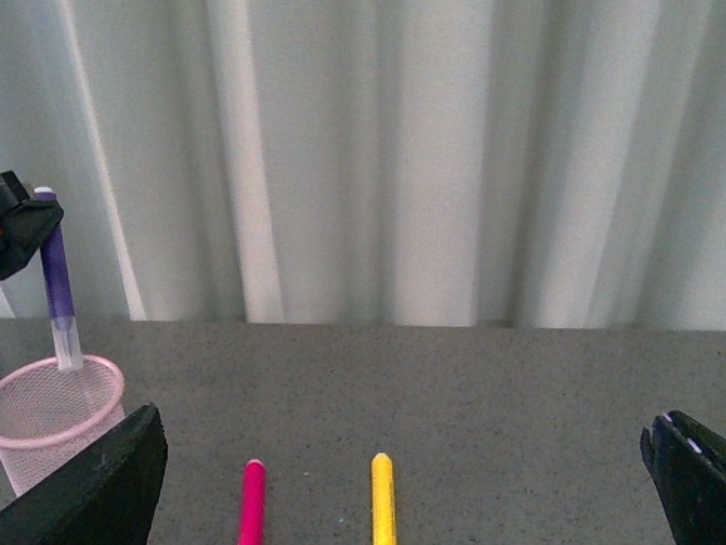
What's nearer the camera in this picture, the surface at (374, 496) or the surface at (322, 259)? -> The surface at (374, 496).
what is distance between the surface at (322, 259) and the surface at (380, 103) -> Approx. 17.1 centimeters.
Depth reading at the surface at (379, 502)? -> Approx. 41.0 centimeters.
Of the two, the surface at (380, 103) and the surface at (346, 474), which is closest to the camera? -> The surface at (346, 474).
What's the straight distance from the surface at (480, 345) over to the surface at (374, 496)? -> Approx. 24.1 centimeters.
